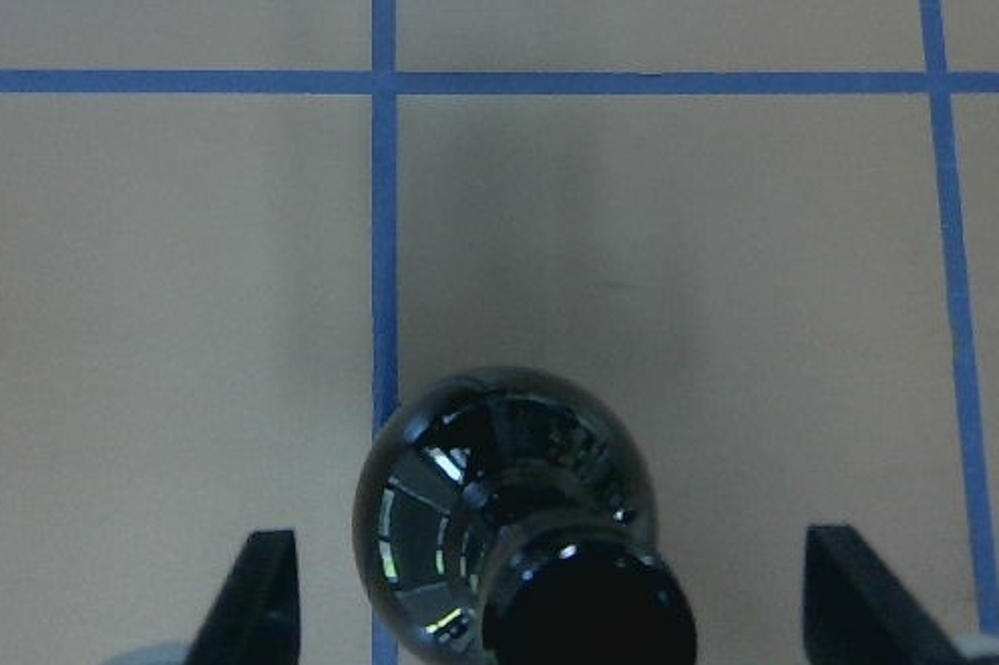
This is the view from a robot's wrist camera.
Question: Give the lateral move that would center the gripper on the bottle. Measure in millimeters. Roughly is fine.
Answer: left by 7 millimeters

